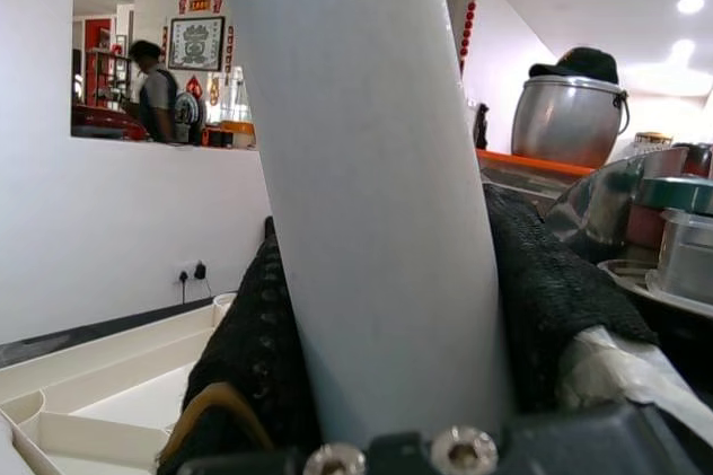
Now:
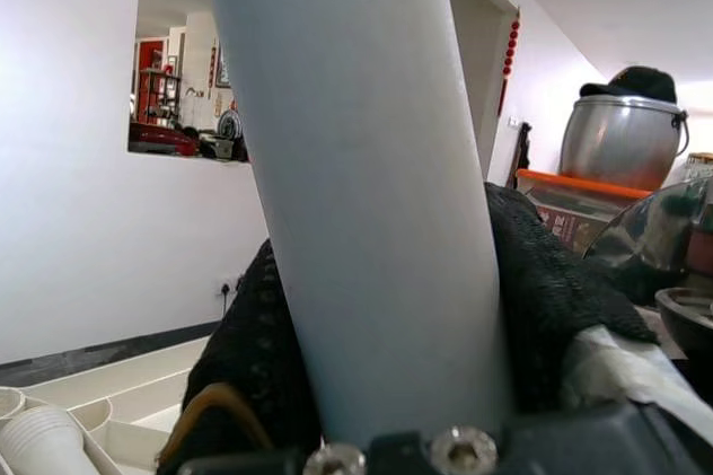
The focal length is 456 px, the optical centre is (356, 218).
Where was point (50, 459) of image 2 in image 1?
out of view
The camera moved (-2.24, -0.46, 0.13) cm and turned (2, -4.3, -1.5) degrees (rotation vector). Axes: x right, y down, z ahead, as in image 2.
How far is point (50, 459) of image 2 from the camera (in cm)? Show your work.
Match in image 1: out of view, so can't triangulate
Estimated depth ≈ 30.1 cm
